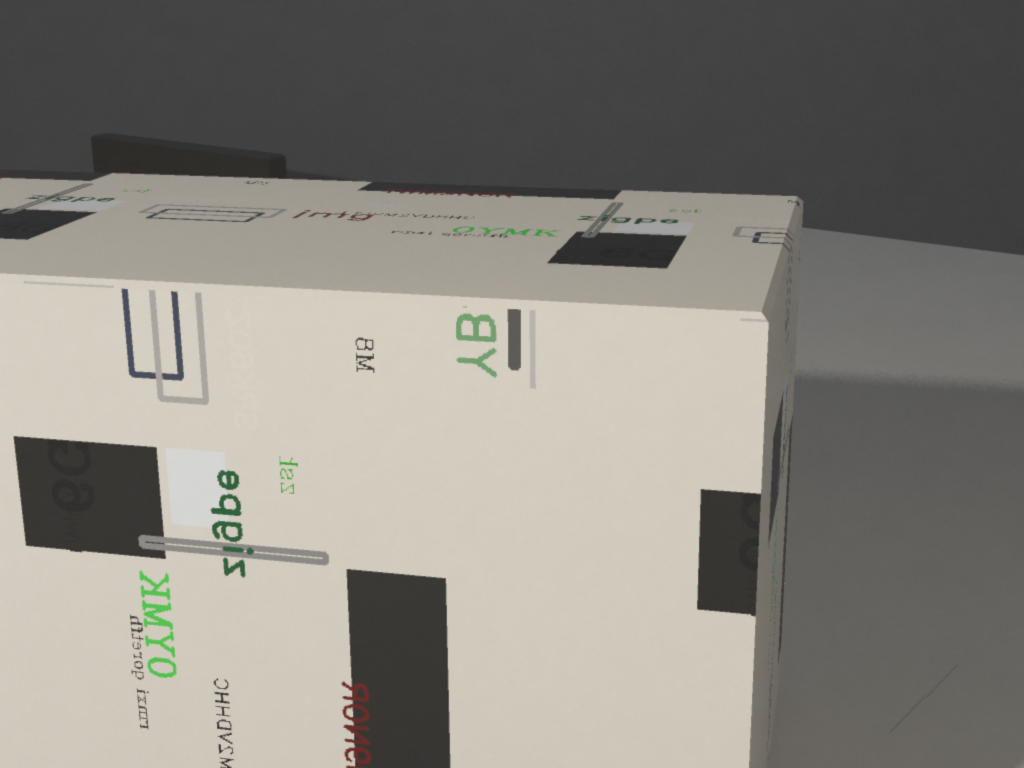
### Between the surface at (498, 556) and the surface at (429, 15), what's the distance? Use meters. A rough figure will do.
2.79

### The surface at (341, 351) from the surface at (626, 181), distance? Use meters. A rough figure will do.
2.78

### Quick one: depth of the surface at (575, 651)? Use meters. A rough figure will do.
0.17

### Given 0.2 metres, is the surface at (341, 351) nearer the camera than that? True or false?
True

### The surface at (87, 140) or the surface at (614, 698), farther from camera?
surface at (87, 140)

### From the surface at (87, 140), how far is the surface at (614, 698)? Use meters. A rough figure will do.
3.02

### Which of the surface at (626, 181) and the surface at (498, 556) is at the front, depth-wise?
surface at (498, 556)

